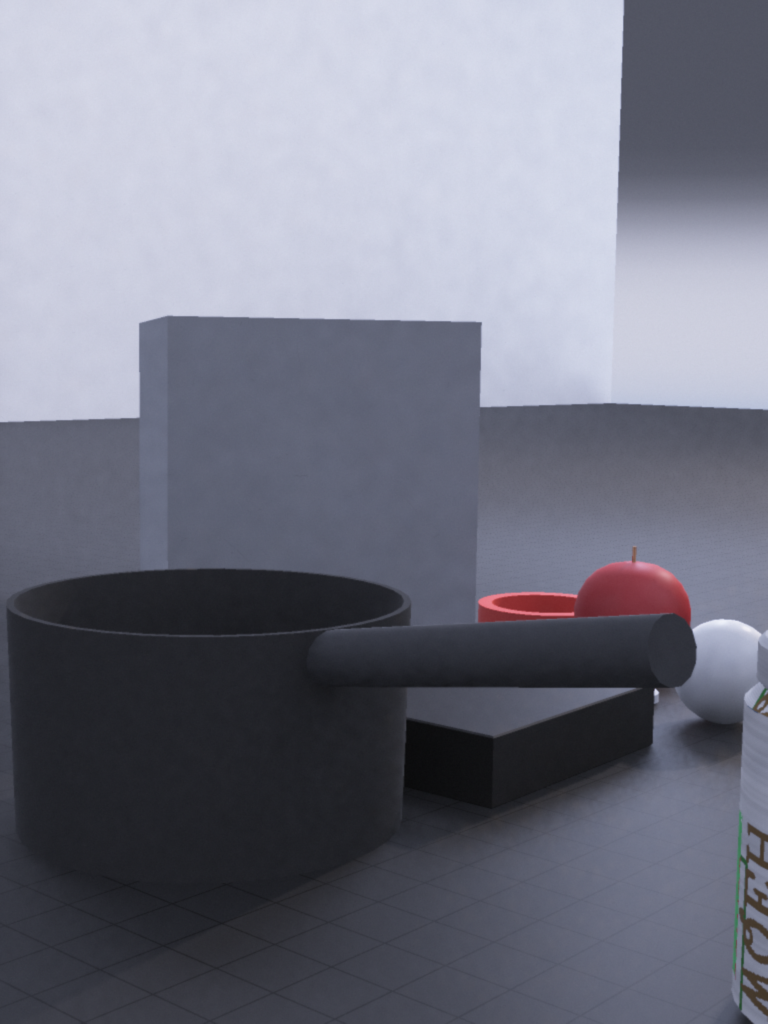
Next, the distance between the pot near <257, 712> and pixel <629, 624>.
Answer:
approximately 6.8 in
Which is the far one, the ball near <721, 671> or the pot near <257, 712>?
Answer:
the ball
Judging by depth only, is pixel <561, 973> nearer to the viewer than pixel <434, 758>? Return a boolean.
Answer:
true
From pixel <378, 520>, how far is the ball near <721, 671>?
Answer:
approximately 10.1 in
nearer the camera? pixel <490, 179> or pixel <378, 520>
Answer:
pixel <378, 520>
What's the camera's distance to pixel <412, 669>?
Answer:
approximately 19.8 in
